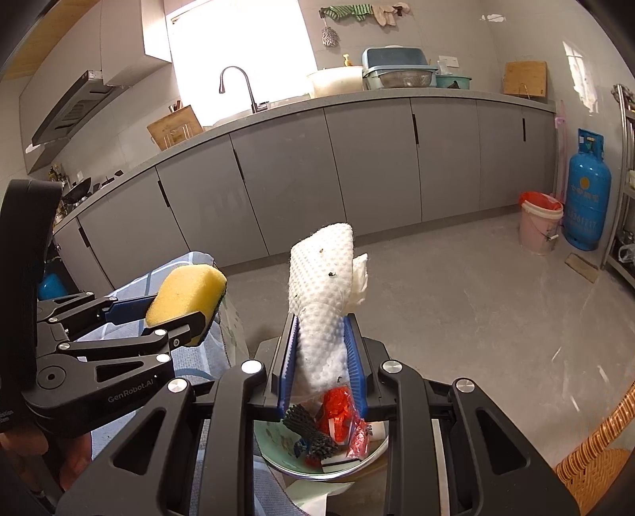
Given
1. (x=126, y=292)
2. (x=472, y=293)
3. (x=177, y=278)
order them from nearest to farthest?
1. (x=177, y=278)
2. (x=126, y=292)
3. (x=472, y=293)

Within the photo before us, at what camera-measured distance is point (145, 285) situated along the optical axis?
409mm

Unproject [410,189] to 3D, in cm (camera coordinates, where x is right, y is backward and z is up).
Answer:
(45.3, -110.9, 34.8)

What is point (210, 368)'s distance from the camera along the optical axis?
0.831 feet

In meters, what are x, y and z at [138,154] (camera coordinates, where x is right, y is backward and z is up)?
(-1.351, -1.343, 0.798)

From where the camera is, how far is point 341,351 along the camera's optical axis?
0.354 feet

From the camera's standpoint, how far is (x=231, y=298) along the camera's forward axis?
1.17 meters

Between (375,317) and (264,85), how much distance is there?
1.48m

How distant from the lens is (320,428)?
33.7 centimetres

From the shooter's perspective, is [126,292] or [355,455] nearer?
[355,455]

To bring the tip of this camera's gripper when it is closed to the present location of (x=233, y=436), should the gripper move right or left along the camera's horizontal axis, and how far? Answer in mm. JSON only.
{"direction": "left", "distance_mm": 22}

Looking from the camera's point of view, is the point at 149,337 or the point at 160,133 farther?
the point at 160,133

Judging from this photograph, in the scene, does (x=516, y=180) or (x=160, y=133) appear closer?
(x=516, y=180)

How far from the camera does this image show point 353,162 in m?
1.03

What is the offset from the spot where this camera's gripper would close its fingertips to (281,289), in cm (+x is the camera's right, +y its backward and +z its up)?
(-17.4, -101.0, -9.6)

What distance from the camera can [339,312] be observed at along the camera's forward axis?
0.12 m

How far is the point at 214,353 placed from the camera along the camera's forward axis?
290 mm

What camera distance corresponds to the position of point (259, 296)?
112.6 cm

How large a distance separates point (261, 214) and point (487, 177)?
1.24 meters

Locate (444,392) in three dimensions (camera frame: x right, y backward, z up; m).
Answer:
(0.044, -0.068, -0.046)

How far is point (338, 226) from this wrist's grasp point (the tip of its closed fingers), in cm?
6.4

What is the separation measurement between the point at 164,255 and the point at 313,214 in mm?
873

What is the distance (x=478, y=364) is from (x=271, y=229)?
41.18 inches

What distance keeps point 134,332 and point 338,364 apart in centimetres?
36.0

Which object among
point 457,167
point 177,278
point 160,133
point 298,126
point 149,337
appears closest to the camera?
point 149,337

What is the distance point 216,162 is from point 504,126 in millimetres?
1520

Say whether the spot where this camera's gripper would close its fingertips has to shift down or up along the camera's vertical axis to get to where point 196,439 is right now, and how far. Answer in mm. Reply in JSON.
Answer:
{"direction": "down", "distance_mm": 20}
